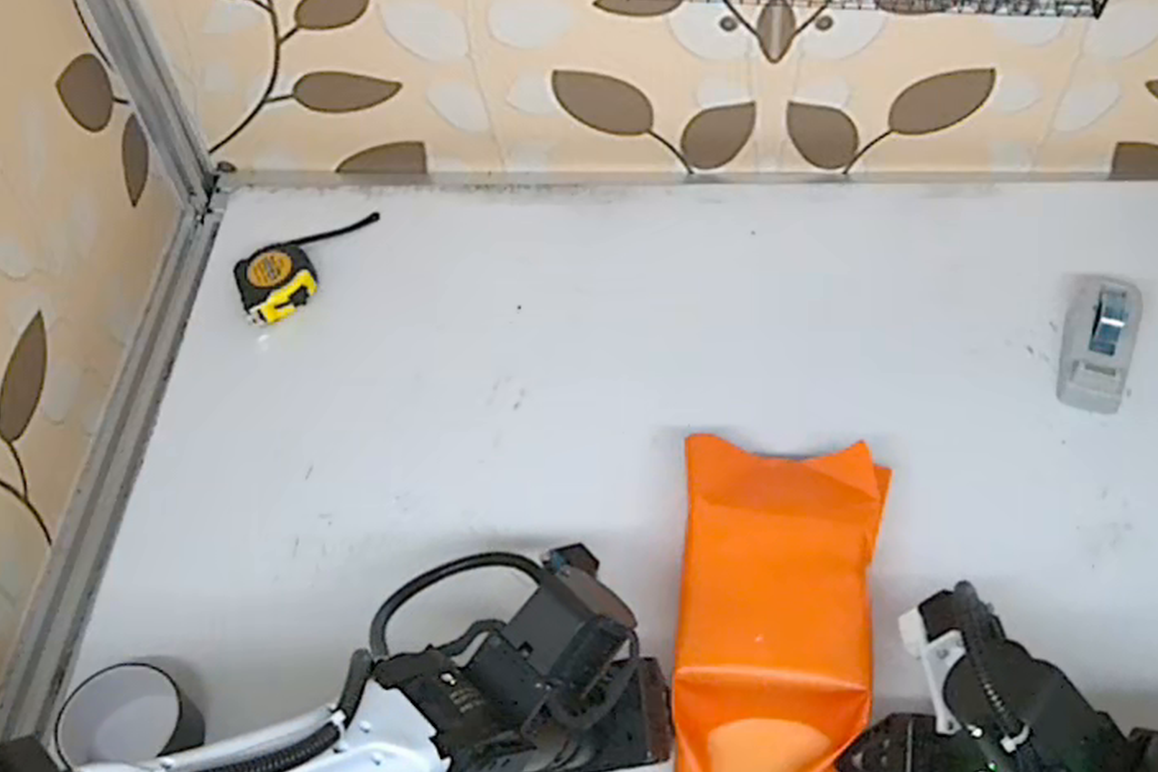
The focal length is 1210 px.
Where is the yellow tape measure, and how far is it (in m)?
(271, 281), 1.102 m
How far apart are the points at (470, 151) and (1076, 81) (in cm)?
60.5
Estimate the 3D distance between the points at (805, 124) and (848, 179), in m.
0.088
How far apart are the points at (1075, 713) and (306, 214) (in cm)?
87.2
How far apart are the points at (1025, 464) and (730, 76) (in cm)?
45.4
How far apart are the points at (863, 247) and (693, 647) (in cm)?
53.8
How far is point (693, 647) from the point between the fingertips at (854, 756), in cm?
14.0
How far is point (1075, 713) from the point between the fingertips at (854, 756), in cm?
22.9
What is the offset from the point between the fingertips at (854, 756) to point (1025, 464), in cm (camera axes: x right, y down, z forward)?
16.4, -18.7, 15.7
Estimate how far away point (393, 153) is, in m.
1.244
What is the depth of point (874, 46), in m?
1.135
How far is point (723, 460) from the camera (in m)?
0.955
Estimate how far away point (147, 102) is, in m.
1.173
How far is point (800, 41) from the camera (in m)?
1.137
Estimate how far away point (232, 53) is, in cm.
114.8
